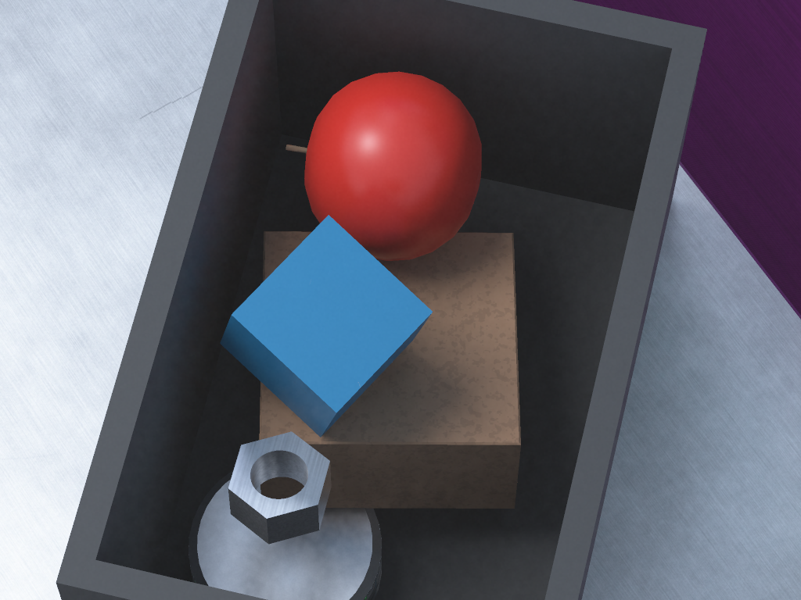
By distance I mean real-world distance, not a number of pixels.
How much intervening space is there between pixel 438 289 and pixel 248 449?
120 millimetres

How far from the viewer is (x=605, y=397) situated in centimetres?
124.0

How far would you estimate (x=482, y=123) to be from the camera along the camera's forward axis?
55.50 inches

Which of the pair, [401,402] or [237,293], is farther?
[237,293]

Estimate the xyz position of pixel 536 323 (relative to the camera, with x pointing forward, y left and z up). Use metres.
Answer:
(1.433, -0.063, -0.011)

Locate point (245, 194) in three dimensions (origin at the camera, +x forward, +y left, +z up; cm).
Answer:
(139.6, 7.0, 4.7)

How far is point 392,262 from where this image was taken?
4.477 ft

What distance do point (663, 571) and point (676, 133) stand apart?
218mm

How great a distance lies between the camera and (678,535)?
139.7 cm

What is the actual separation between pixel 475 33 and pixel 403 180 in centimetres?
7.6

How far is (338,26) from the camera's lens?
4.447ft

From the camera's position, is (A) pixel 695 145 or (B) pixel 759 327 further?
(A) pixel 695 145

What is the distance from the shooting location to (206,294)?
134.5 centimetres

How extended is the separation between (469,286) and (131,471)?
0.192 metres

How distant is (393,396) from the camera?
1325 mm

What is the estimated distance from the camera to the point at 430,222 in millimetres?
1317

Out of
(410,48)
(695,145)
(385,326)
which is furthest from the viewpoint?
(695,145)

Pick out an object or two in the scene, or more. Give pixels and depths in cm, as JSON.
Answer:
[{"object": "cube", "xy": [324, 326], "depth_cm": 126.3}]
